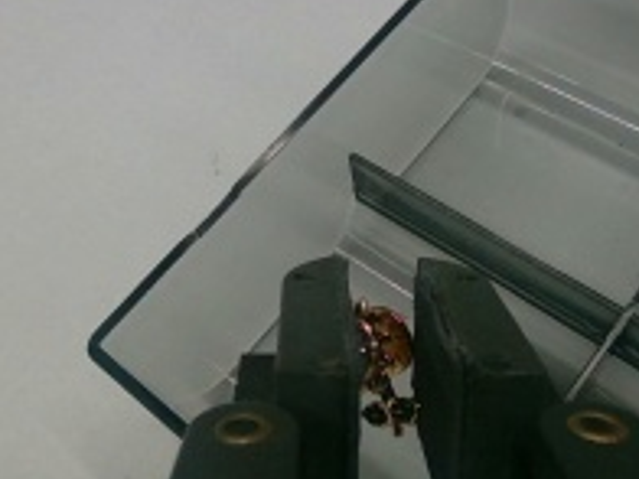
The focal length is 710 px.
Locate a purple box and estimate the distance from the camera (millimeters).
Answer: not in this picture
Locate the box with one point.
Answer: [282, 145]
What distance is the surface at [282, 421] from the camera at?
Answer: about 70 mm
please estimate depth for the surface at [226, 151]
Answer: about 181 mm
